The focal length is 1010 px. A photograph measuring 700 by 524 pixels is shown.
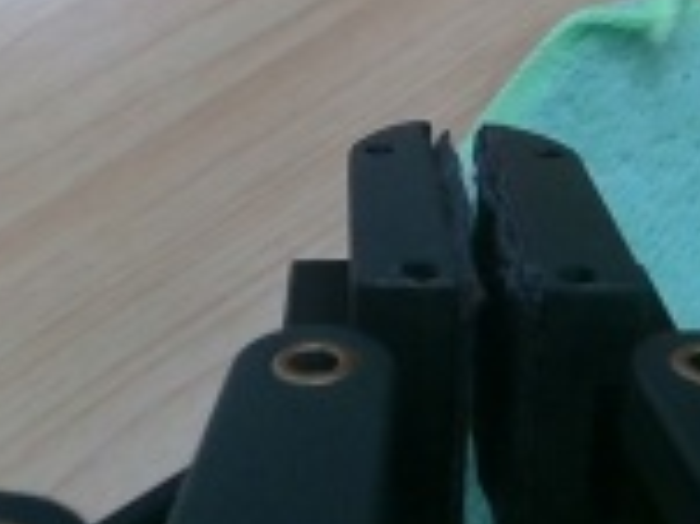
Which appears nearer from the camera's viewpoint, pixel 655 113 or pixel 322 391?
pixel 322 391

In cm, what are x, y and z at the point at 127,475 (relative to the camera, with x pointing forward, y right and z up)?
(15.8, -3.4, -3.3)

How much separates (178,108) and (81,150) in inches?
0.76

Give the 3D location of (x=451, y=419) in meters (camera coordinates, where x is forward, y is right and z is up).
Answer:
(0.089, 0.009, -0.014)

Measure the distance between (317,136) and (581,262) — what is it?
104 mm

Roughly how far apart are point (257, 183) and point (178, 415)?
0.146 feet

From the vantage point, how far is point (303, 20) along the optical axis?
0.200m

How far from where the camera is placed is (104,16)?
0.200 metres

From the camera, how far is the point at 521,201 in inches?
3.98

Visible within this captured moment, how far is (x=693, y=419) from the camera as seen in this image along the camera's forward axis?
72 mm

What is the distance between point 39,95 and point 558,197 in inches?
4.81

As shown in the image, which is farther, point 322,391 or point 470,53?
point 470,53

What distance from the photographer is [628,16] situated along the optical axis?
191 mm

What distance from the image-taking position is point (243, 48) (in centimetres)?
19.7

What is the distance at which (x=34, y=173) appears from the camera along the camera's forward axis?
183 mm

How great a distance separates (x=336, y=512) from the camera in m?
0.064

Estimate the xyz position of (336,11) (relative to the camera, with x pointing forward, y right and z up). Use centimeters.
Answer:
(20.1, -0.3, 5.0)

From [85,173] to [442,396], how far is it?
11.3 cm

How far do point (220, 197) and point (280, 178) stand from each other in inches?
0.45

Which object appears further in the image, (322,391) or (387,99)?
(387,99)

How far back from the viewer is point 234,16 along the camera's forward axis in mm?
201
